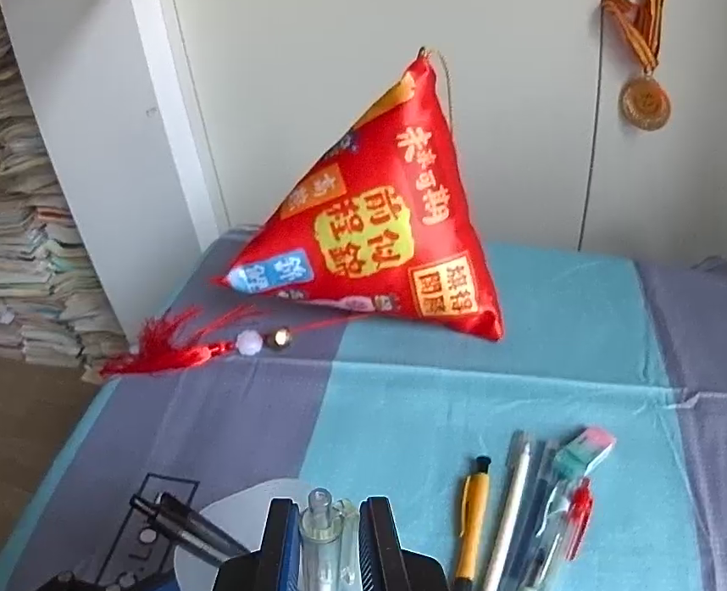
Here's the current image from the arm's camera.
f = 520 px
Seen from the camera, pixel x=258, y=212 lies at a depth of 77.1 centimetres.
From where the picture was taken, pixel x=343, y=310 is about 42.6 centimetres away.
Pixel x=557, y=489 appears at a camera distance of 27.8 centimetres.
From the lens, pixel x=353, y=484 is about 29.7 centimetres away.
